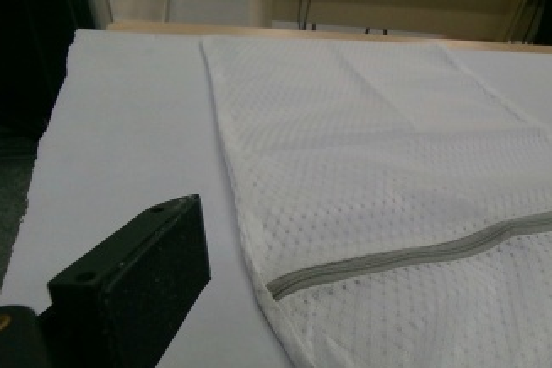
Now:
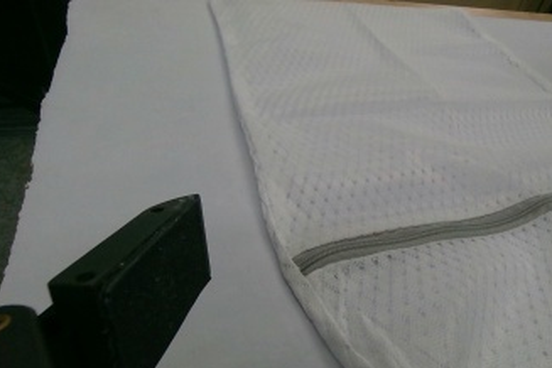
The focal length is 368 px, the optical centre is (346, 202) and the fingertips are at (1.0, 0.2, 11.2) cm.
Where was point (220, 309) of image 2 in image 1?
[196, 334]
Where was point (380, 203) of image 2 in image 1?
[352, 231]
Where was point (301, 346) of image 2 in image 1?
out of view
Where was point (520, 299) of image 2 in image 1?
[481, 321]
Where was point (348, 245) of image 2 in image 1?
[318, 272]
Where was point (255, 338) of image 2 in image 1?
[228, 361]
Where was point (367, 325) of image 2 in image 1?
[331, 347]
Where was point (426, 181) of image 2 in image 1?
[396, 209]
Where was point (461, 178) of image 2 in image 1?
[430, 206]
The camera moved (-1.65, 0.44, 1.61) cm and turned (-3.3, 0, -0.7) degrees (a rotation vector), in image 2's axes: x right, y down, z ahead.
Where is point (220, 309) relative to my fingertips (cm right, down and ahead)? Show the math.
In image 1: (196, 334)
Lens distortion: small
Corrected for the turn = (196, 334) rotated by (3.3, 0, 0.7) degrees = (197, 309)
Shift in x = 197 - 220 = -23 px
Pixels from centre = 197 - 346 = -149 px
Depth = (focal length * move right - pixels from centre * move ahead) / shift = (368 * (-1.65) - (-149) * 1.61) / (-23) = (-607.2 - (-239.89)) / (-23) = -367.31 / (-23) = 16.0 cm
Right of the camera = (x - centre x) * depth / focal length = (220 - 346) * 16.0 / 368 = -5.5 cm
Down from the camera = (y - centre y) * depth / focal length = (309 - 202) * 16.0 / 368 = 4.7 cm
Offset = (right, down, depth) - fingertips = (-5.5, 4.7, 16.0) - (1.0, 0.2, 11.2) = (-6.5, 4.5, 4.8) cm
Is that point where the fingertips would close? no
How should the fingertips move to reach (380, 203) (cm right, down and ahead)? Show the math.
In image 1: (352, 231)
Lens distortion: small
Corrected for the turn = (352, 231) rotated by (3.3, 0, 0.7) degrees = (352, 210)
Shift in x = 352 - 380 = -28 px
Pixels from centre = 352 - 346 = 6 px
Depth = (focal length * move right - pixels from centre * move ahead) / shift = (368 * (-1.65) - 6 * 1.61) / (-28) = (-607.2 - 9.66) / (-28) = -616.86 / (-28) = 22.0 cm
Right of the camera = (x - centre x) * depth / focal length = (380 - 346) * 22.0 / 368 = 2.0 cm
Down from the camera = (y - centre y) * depth / focal length = (203 - 202) * 22.0 / 368 = 0.1 cm
Offset = (right, down, depth) - fingertips = (2.0, 0.1, 22.0) - (1.0, 0.2, 11.2) = (1.0, -0.1, 10.8) cm
Is that point where the fingertips would close? no
